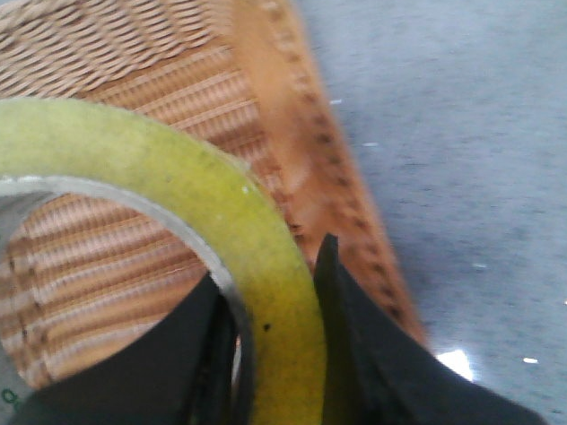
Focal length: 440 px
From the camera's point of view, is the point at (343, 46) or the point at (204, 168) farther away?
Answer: The point at (343, 46)
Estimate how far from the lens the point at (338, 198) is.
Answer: 21.2 centimetres
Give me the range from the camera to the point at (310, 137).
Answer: 22.5 centimetres
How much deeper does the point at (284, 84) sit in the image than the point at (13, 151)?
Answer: 15.5 centimetres
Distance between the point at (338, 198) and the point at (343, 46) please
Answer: 13.2 centimetres
